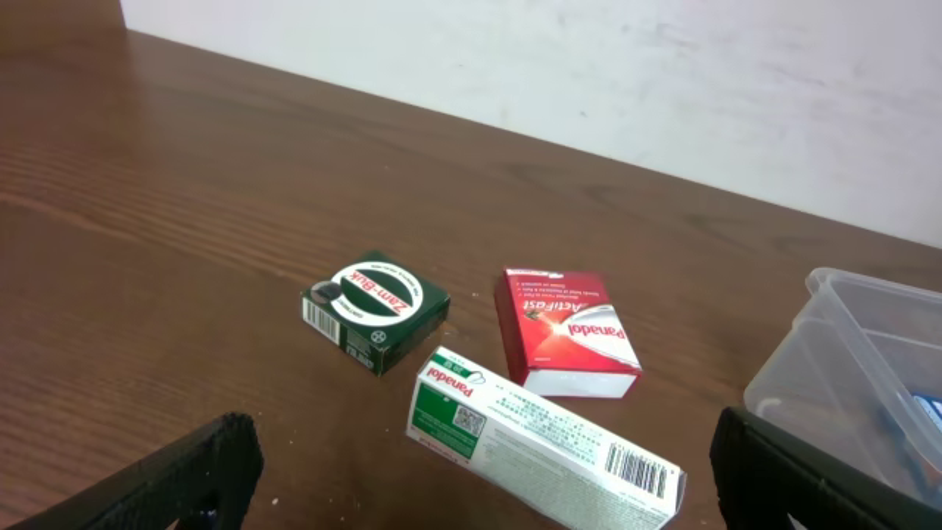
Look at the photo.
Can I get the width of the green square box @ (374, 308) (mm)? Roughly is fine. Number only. 65
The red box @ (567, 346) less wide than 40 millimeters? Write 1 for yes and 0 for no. 0
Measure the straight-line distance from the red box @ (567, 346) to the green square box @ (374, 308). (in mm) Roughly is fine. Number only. 115
